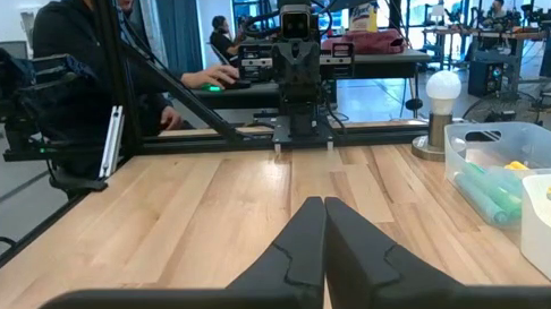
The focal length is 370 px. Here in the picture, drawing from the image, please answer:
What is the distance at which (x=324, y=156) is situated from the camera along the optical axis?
2.315 ft

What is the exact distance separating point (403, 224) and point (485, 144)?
0.234 meters

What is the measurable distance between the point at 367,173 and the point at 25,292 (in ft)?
1.585

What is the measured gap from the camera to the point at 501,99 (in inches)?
150.13

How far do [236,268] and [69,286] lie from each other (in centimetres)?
17.2

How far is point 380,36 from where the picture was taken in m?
1.061

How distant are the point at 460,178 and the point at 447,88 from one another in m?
0.182

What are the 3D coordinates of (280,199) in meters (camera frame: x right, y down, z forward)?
(0.008, 0.067, 0.547)

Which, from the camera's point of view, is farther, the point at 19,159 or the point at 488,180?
the point at 19,159

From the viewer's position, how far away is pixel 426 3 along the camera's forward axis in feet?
14.963

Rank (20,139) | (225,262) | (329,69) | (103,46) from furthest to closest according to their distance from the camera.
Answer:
(20,139), (103,46), (329,69), (225,262)

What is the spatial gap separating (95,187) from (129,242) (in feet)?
0.653

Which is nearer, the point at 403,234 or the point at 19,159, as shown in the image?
the point at 403,234

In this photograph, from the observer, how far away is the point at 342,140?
2.467 feet

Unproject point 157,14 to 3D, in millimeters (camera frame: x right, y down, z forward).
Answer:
(-1678, -1997, 5264)

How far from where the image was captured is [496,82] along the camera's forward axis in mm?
3963

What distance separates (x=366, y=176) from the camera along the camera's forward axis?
0.605m

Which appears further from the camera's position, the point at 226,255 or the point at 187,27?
the point at 187,27

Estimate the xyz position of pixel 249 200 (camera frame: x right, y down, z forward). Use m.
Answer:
(-0.037, 0.069, 0.549)

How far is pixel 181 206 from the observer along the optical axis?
0.544 metres

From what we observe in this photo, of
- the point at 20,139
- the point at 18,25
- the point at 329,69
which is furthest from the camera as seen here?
the point at 18,25

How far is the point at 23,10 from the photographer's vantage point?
4725 millimetres

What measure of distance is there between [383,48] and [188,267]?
2.925 feet
